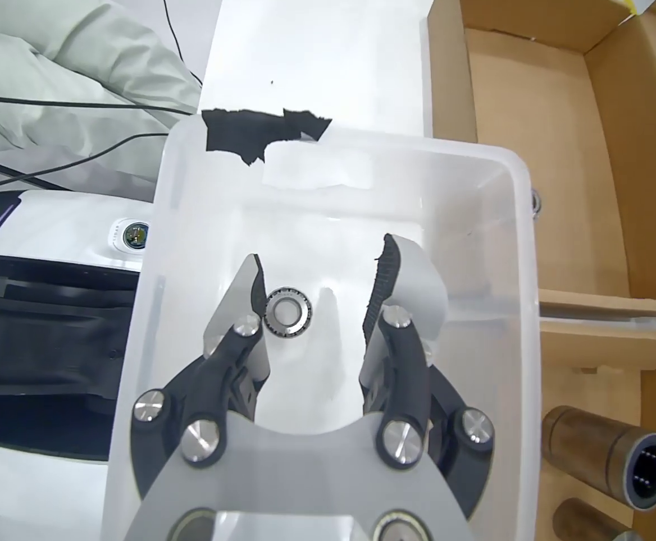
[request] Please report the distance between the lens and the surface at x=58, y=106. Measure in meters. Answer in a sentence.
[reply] It's about 0.335 meters away.
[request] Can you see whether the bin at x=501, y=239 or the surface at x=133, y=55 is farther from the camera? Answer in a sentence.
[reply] The surface at x=133, y=55 is the more distant one.
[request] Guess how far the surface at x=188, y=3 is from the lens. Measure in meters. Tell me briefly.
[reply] Roughly 0.915 meters from the viewpoint.
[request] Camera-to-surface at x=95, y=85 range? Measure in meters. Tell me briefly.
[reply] 0.389 meters.
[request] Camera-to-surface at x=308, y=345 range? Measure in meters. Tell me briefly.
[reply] 0.215 meters, roughly.
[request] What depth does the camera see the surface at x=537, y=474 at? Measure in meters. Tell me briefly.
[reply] 0.123 meters or so.
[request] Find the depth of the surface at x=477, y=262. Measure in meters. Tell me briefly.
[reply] 0.171 meters, roughly.
